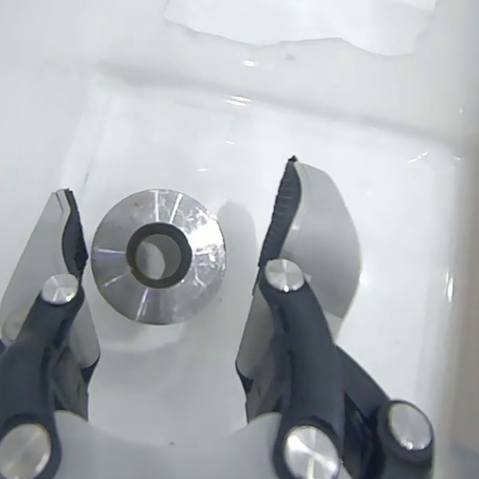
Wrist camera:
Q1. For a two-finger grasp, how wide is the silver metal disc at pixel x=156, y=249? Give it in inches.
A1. It's about 1.5 inches across.

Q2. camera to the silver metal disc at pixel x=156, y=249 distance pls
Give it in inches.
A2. I'd estimate 4.3 inches.

